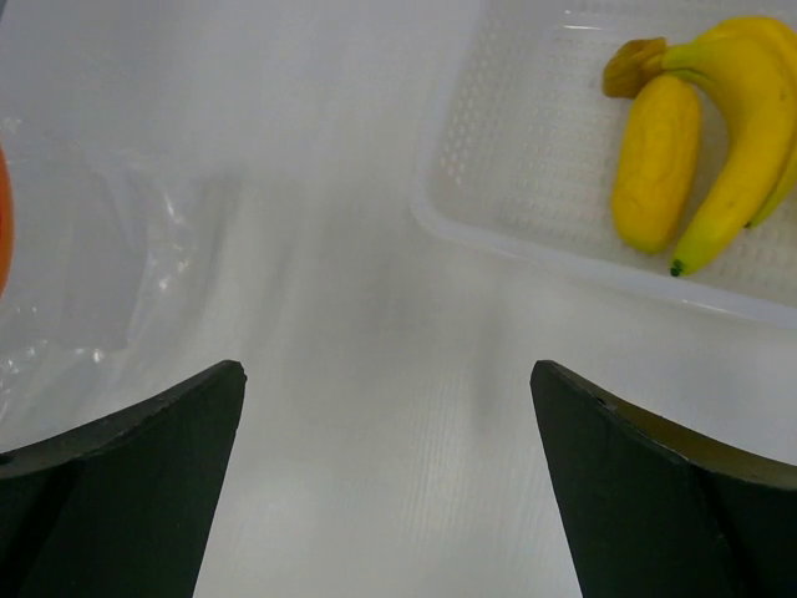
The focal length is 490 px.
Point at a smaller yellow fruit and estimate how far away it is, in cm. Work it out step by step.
Pixel: (656, 162)
Opposite edges: (638, 249), (675, 76)
Span in pixels = √((675 - 638)² + (249 - 76)²) = 177 px
Actual span ≈ 12.0 cm
Depth = focal length · actual span / span in pixels = 490 · 12.0 / 177 = 33.2 cm
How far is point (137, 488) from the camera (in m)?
0.088
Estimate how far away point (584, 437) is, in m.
0.110
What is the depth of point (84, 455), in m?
0.078
